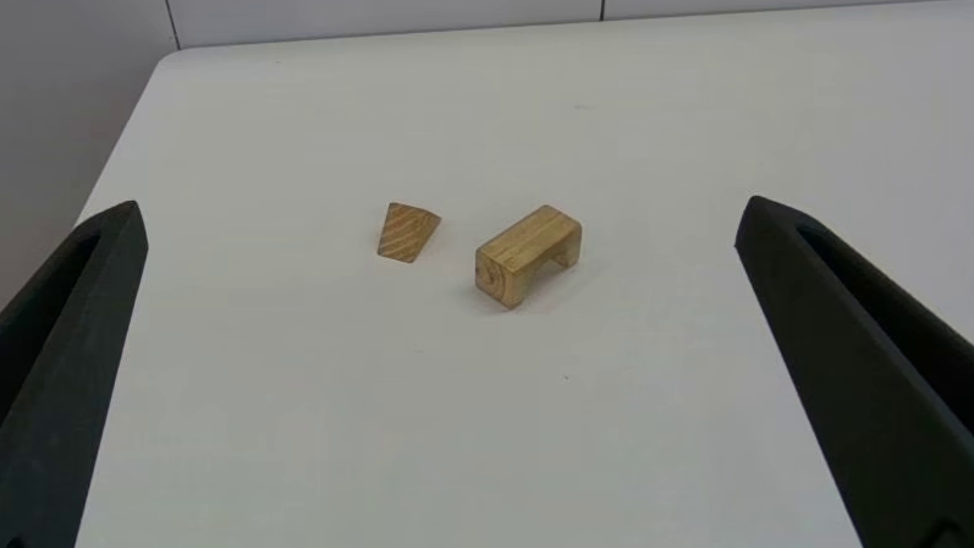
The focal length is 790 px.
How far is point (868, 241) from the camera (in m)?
0.477
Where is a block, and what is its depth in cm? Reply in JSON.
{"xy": [538, 239], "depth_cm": 45.2}
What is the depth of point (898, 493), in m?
0.085
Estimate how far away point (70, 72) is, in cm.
76.6
